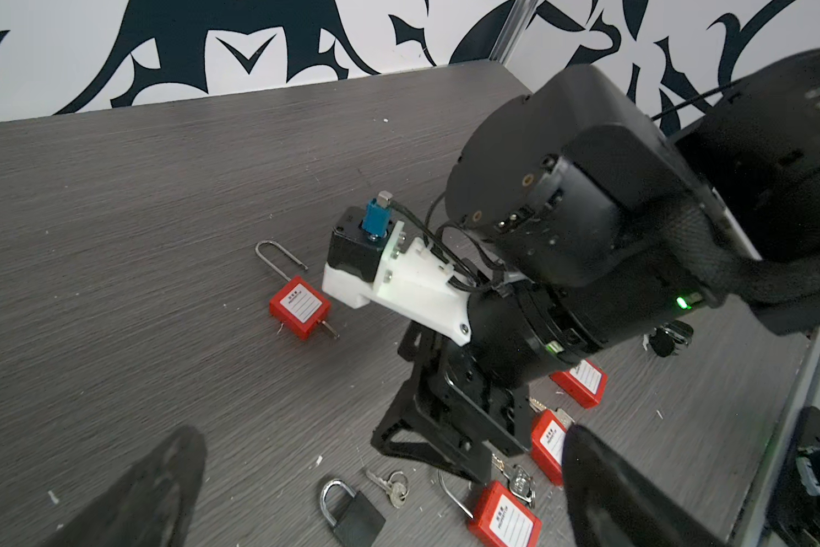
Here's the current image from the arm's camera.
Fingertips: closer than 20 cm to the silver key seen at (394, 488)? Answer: no
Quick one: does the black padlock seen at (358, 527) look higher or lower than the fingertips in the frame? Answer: lower
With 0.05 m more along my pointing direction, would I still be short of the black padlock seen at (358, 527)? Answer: yes
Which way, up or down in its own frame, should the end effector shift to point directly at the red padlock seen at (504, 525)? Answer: down
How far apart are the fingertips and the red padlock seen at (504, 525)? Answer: 274 mm
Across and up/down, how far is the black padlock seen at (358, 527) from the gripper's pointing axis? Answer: 12 mm left / 214 mm down
